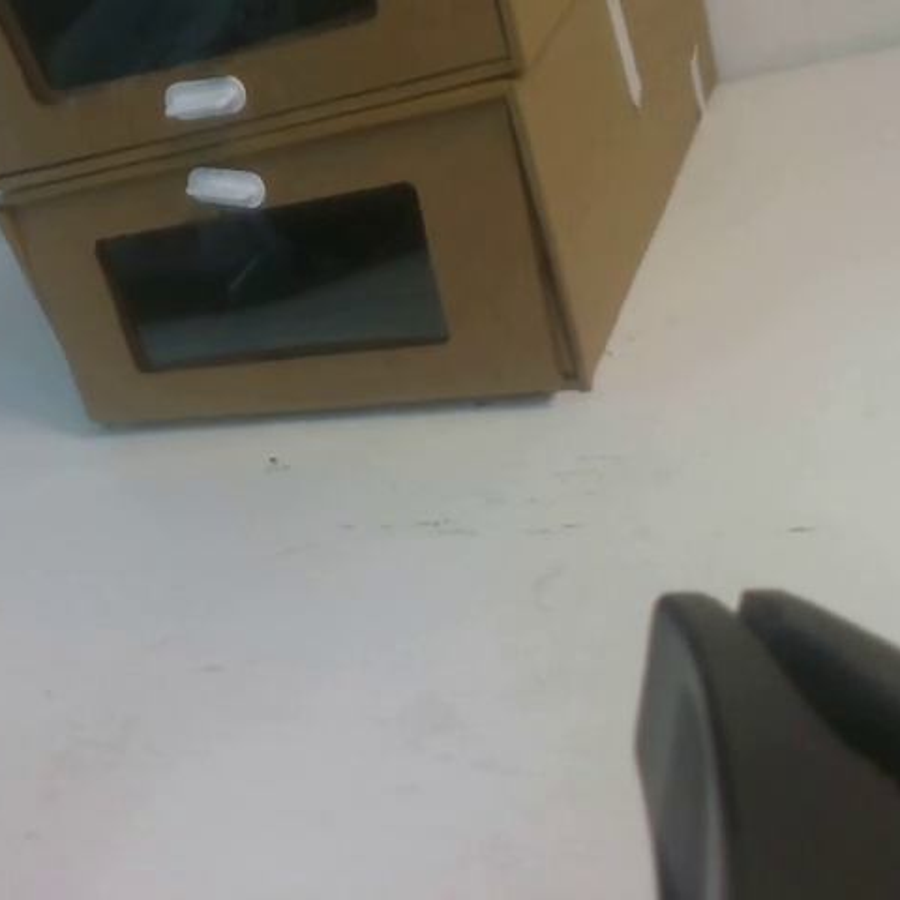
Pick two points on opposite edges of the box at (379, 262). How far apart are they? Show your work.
True size ≈ 37.0 cm
Edge pixels: (73, 367), (684, 159)
Size in pixels = √((684 - 73)² + (367 - 159)²) = 645 px
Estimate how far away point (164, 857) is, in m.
0.370
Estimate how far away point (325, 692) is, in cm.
40.8
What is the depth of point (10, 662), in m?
0.497
